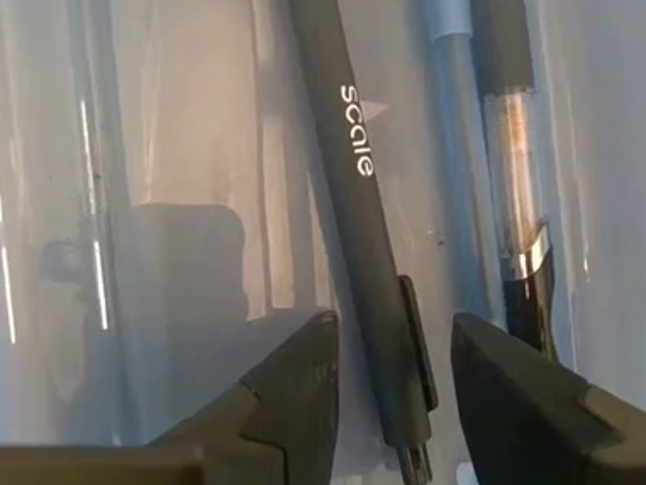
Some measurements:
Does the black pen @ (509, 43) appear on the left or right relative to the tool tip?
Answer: Right
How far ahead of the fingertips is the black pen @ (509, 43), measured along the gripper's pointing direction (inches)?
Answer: 1.6 inches
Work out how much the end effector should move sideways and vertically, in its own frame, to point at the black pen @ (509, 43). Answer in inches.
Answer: 1.1 inches right and 2.3 inches up
